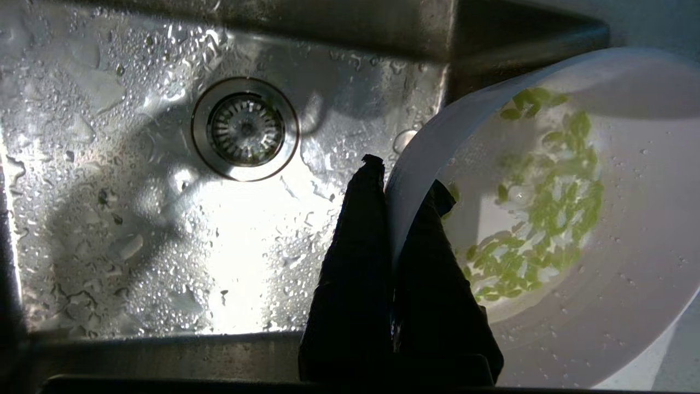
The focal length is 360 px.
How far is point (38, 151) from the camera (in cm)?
36.6
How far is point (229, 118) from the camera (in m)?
0.40
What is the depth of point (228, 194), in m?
0.42
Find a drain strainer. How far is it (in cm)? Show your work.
Location: (244, 118)
Opposite edges: (192, 129), (298, 129)
Size in pixels = 298 - 192 = 106 px
Physical size ~ 11.7 cm
Depth = focal length * physical size / size in pixels = 360 * 11.7 / 106 = 39.7 cm
